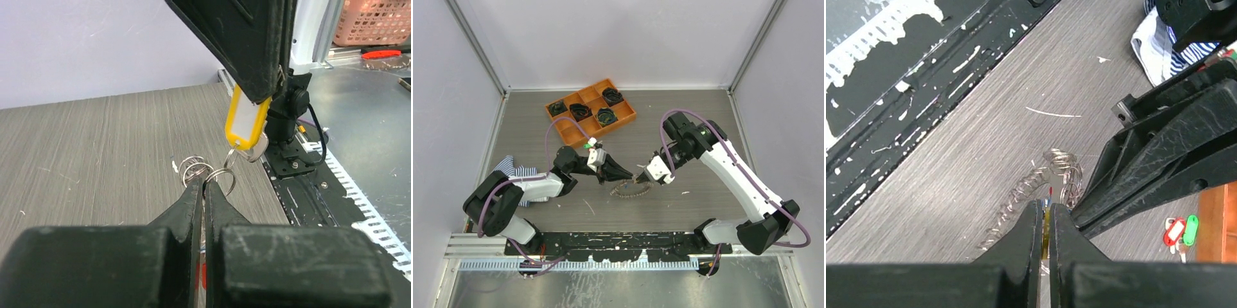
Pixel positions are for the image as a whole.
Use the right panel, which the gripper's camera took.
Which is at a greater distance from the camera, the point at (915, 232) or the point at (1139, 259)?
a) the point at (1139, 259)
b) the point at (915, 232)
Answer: a
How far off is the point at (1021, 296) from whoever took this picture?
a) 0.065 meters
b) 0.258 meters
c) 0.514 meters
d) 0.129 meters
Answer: a
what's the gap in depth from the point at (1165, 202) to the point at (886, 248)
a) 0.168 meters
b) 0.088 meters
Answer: a
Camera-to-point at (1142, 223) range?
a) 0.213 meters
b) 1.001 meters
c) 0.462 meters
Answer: c
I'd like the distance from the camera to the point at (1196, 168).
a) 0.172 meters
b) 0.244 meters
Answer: a
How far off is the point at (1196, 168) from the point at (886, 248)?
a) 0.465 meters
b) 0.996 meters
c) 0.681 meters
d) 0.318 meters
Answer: d
